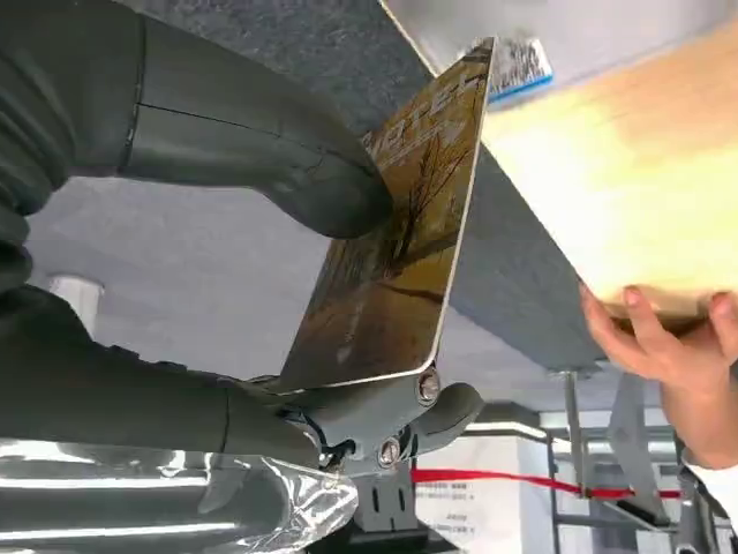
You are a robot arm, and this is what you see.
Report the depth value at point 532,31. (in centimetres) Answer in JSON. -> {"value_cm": 13.5}
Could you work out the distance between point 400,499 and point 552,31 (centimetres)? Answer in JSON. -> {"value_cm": 114.7}
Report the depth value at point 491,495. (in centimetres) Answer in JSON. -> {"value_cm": 506.2}
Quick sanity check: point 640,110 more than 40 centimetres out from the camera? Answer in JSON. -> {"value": false}
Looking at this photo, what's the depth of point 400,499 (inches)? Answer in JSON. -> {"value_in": 44.4}
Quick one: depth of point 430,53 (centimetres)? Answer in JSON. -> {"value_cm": 14.8}
